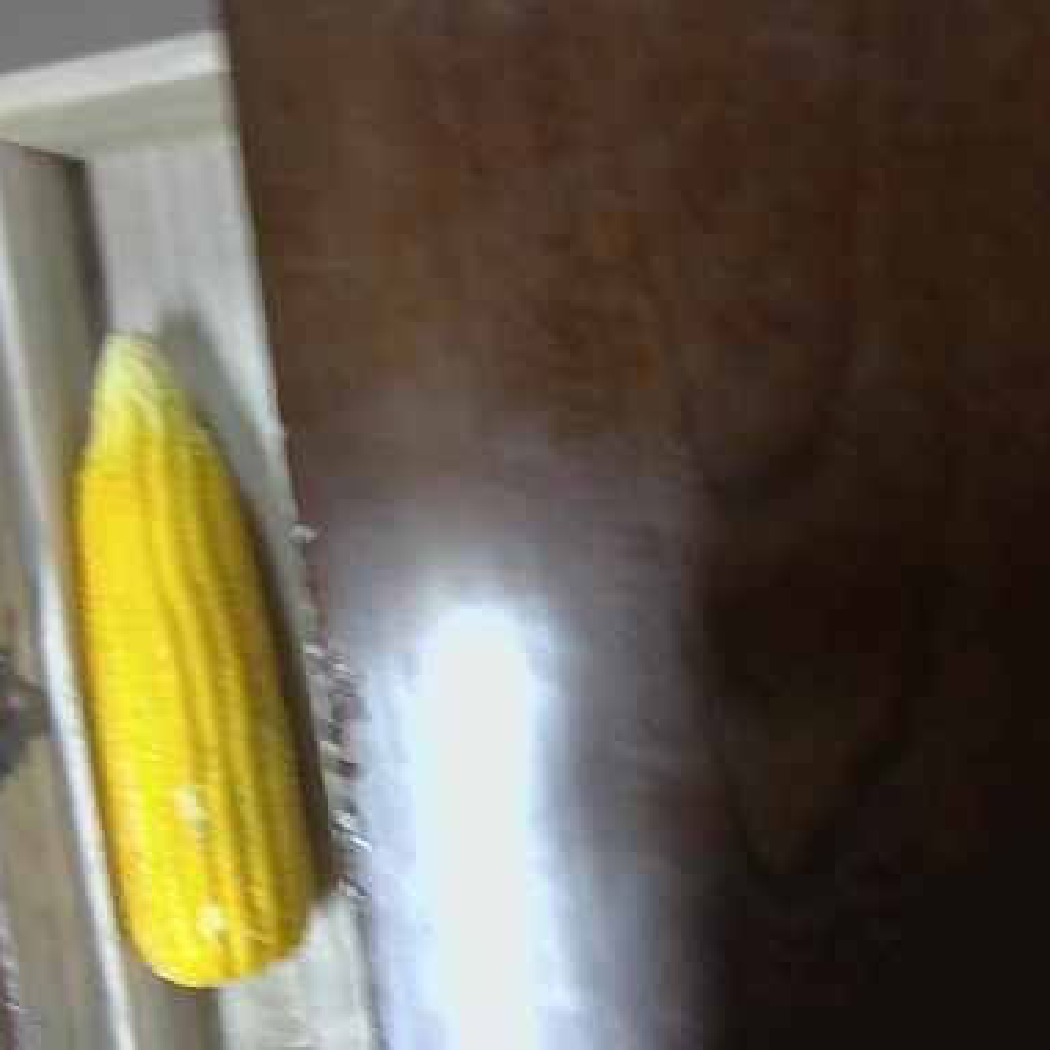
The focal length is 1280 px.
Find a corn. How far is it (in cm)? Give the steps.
Pixel: (191, 734)
Edges: (127, 333), (227, 979)
Size in the image = √((227 - 127)² + (979 - 333)²) = 654 px
Real size ≈ 18.0 cm
Distance = focal length · real size / size in the image = 1280 · 18.0 / 654 = 35.2 cm
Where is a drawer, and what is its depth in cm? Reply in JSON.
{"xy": [50, 208], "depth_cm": 36.2}
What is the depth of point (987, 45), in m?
0.26
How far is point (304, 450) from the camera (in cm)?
28.3
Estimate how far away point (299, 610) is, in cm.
38.2
